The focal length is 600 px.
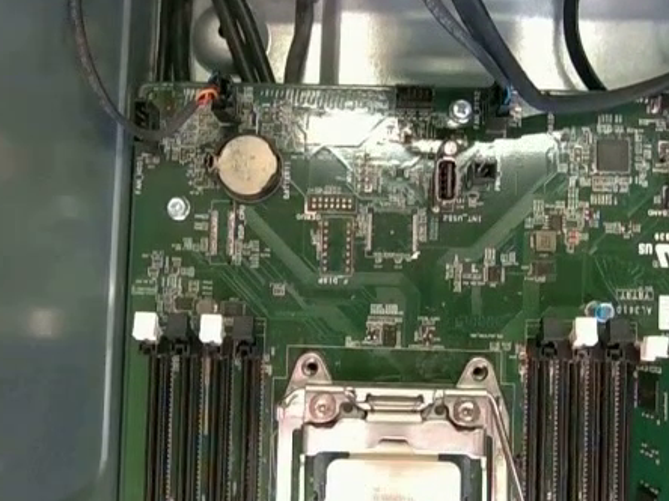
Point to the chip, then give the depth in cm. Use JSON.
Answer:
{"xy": [342, 495], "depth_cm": 18.3}

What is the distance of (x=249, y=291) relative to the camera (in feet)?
0.660

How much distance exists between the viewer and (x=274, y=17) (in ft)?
0.756

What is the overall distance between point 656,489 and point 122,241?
18.4cm

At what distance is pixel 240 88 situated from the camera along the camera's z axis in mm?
211

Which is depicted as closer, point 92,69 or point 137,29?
point 92,69

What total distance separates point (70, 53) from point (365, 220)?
99mm

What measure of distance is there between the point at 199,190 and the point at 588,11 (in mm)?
154

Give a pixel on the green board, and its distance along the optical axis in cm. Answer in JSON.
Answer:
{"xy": [380, 253], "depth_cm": 20.0}

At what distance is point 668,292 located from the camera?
0.635 ft

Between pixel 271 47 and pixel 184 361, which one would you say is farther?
pixel 271 47

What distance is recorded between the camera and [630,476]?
180 mm

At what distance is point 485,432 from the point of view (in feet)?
0.609

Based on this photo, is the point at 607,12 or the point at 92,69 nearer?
the point at 92,69

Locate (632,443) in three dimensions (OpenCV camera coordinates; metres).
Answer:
(0.094, 0.061, 0.181)

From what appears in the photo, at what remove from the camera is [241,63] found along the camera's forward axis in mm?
221

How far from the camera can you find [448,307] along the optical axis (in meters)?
0.197

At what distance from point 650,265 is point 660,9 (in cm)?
9.8

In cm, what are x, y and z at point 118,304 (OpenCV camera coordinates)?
(-7.1, 1.8, 19.9)

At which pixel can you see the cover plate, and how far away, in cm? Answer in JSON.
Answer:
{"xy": [387, 409], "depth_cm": 18.8}
